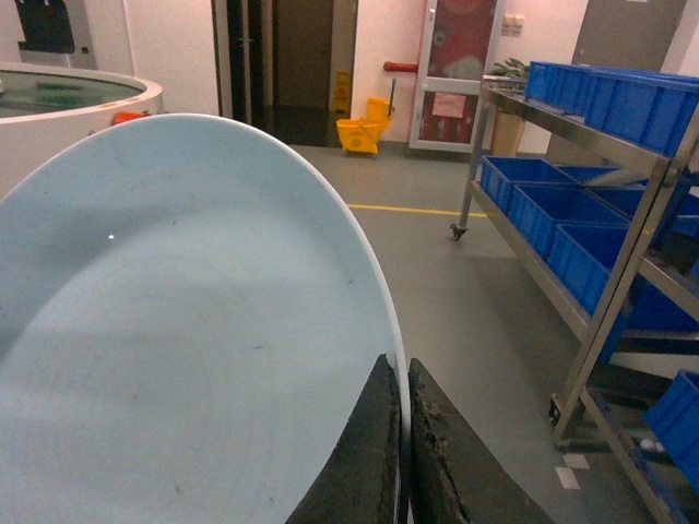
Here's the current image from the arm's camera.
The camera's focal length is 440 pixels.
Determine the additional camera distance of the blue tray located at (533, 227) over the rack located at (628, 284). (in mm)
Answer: about 700 mm
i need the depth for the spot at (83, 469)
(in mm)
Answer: about 131 mm
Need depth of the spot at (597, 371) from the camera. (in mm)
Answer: about 1228 mm
